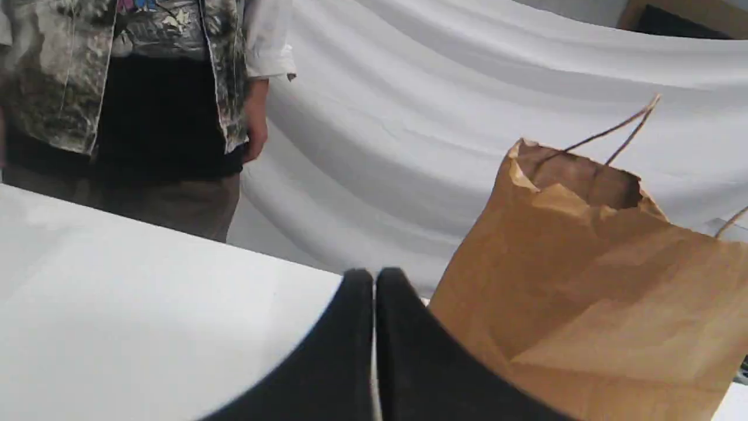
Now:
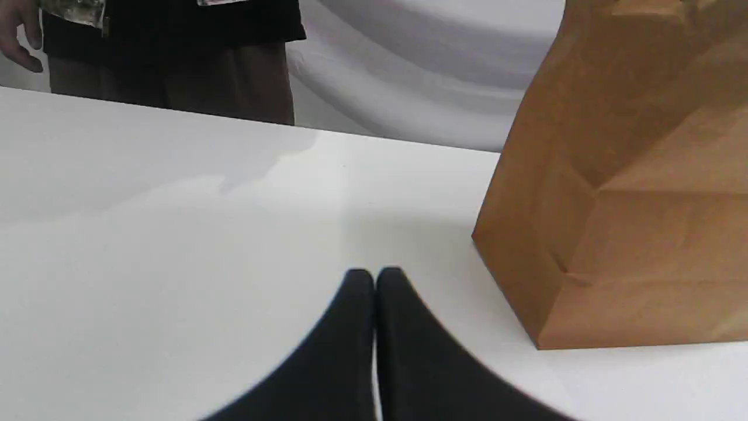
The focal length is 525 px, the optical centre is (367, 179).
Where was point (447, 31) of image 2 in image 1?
[391, 173]
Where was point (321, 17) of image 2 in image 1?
[276, 140]
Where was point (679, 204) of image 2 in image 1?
[581, 385]
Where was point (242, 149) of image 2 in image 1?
[174, 264]
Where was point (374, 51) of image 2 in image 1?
[321, 179]
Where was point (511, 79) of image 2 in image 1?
[444, 225]
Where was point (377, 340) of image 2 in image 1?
on the gripper
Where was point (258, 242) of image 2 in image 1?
[173, 369]
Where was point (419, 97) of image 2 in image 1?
[357, 229]
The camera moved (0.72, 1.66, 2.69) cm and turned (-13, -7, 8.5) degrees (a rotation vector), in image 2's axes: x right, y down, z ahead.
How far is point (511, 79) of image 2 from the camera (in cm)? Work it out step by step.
Match in image 1: (444, 225)
Lens distortion: small
With the camera's turn undone = (444, 225) rotated by (13, 7, -8.5) degrees = (509, 88)
Parallax in y = 88 - 79 = 9 px, too small to triangulate
Estimated depth ≈ 131.6 cm
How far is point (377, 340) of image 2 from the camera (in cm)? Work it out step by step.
Match in image 1: it moves with the camera, so can't triangulate
Estimated depth ≈ 9.5 cm
